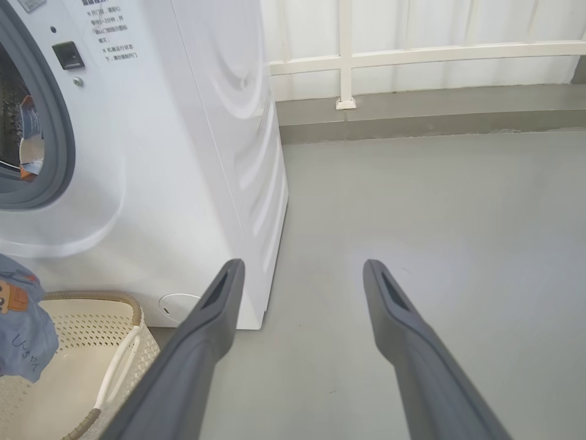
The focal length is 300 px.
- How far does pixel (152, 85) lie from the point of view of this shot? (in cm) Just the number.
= 24.7
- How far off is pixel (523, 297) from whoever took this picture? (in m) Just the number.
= 0.482
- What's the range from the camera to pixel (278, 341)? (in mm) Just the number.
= 490
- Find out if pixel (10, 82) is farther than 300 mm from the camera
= yes
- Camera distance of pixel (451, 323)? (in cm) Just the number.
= 46.8
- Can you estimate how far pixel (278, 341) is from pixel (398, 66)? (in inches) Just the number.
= 40.2
